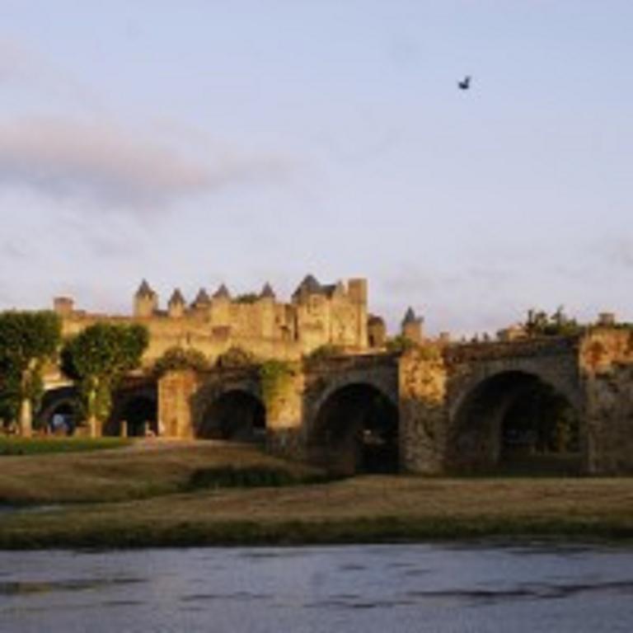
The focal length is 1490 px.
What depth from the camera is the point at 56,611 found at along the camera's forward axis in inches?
979

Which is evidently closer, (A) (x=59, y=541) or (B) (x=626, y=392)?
(A) (x=59, y=541)

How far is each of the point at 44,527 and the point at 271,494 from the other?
12.6m

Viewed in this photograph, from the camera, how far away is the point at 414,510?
40.4 meters

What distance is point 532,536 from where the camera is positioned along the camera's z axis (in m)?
34.9

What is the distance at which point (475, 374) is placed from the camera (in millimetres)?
73875

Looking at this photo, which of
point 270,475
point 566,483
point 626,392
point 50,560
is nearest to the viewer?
point 50,560

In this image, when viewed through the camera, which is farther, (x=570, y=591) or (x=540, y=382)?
(x=540, y=382)

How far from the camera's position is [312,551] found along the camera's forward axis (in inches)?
1325

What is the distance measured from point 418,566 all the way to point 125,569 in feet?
20.4

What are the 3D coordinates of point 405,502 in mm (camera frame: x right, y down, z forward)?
(2623, 5502, 44000)

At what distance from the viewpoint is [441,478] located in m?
67.2

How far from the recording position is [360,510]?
138ft

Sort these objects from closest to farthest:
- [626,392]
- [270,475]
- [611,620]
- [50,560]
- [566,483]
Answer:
[611,620]
[50,560]
[566,483]
[626,392]
[270,475]

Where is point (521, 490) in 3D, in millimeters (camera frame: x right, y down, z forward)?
(6304, 5366, 45750)

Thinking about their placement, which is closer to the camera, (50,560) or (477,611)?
(477,611)

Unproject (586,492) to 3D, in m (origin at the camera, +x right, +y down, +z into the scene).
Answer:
(7.76, 5.06, 42.75)

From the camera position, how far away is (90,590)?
27.6m

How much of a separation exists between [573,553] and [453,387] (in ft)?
147

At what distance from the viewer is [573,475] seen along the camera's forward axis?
67250 mm

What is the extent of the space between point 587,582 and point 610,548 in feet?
17.9

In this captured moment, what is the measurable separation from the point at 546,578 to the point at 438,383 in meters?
49.3

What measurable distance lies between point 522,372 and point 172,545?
37635 millimetres
